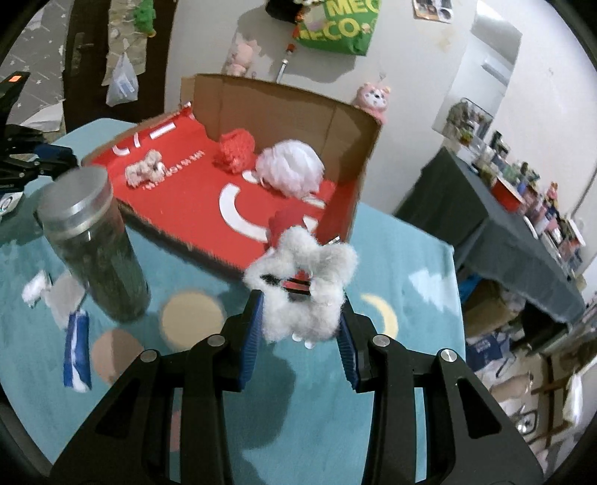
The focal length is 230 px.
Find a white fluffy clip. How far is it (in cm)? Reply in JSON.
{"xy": [312, 319], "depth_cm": 9.9}
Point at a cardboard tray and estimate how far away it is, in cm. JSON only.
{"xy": [185, 211], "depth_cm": 25.8}
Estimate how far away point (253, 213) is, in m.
0.287
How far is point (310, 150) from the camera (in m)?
0.310
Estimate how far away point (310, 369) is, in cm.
17.2
